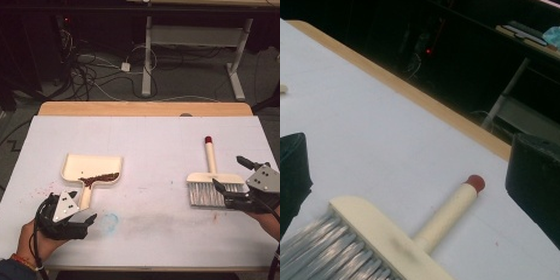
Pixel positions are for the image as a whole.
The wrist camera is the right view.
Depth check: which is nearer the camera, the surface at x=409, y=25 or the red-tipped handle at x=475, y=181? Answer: That's the red-tipped handle at x=475, y=181.
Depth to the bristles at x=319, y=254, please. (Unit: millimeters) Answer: I'd say 186 mm.
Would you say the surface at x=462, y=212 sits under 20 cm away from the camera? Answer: no
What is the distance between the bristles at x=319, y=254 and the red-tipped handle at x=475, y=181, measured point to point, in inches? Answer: 7.6 in
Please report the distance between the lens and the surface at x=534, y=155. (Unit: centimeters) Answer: Approximately 9.1 cm.
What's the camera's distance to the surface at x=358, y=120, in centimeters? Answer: 36.9 cm.
